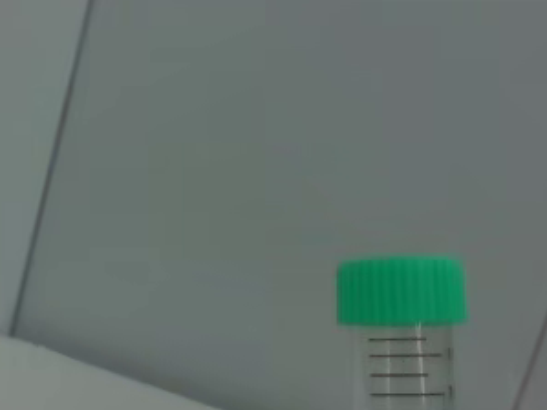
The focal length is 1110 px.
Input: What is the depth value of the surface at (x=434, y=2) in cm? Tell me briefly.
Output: From the lens, the surface at (x=434, y=2) is about 82.7cm away.
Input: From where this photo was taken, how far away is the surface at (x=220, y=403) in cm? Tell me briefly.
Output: Relative to the camera, the surface at (x=220, y=403) sits at a depth of 89.1cm.
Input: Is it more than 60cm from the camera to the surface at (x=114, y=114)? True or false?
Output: true
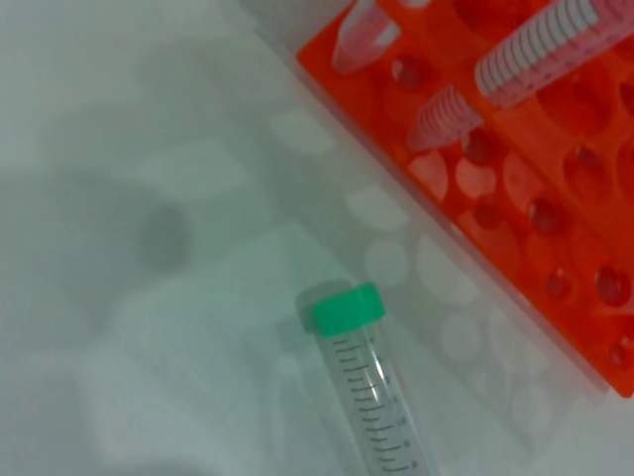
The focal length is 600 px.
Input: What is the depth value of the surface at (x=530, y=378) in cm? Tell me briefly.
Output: From the lens, the surface at (x=530, y=378) is about 21.9cm away.
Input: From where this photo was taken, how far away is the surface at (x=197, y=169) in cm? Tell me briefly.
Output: Relative to the camera, the surface at (x=197, y=169) sits at a depth of 19.1cm.
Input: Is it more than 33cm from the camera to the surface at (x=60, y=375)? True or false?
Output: false
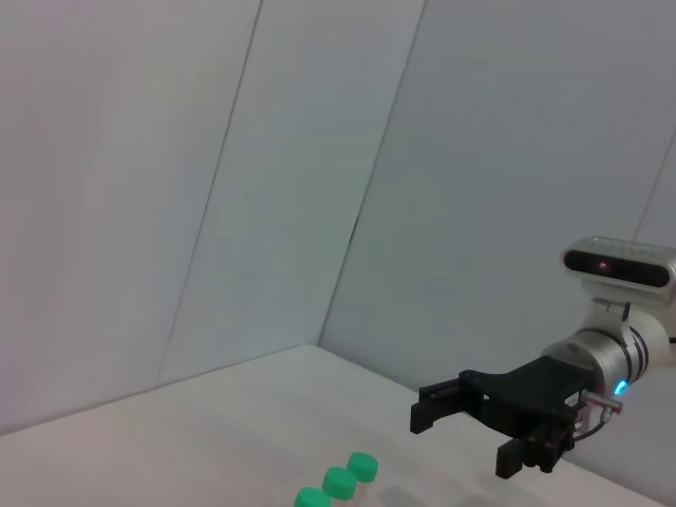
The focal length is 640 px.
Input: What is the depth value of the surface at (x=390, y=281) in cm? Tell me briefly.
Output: From the lens, the surface at (x=390, y=281) is about 103.8cm away.
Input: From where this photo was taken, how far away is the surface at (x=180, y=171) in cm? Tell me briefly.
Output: Relative to the camera, the surface at (x=180, y=171) sits at a depth of 64.0cm.
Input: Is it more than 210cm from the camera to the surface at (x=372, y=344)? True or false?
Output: false
